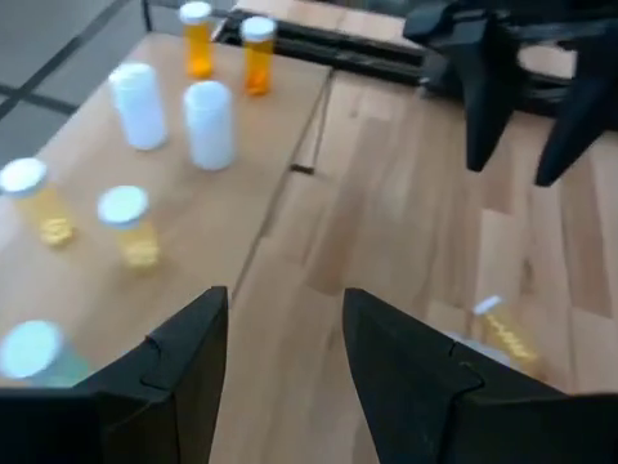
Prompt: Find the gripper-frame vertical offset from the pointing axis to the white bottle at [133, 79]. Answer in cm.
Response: up: 5.9

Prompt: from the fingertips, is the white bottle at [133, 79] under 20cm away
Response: no

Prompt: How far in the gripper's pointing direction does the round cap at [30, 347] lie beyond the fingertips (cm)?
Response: 5.9

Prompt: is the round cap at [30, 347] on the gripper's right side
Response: no

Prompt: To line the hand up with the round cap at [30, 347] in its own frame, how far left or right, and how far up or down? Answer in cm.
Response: left: 11.0, down: 5.4

